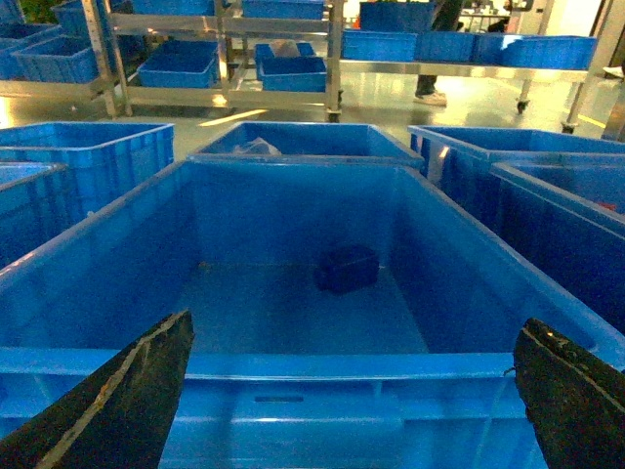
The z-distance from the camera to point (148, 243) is 40.7 cm.
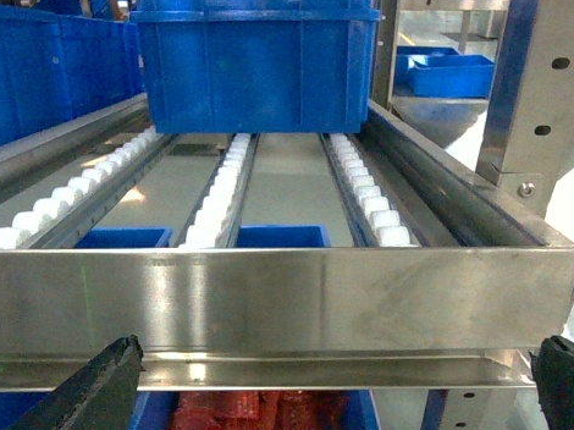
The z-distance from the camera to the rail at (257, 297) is 28.0 cm.
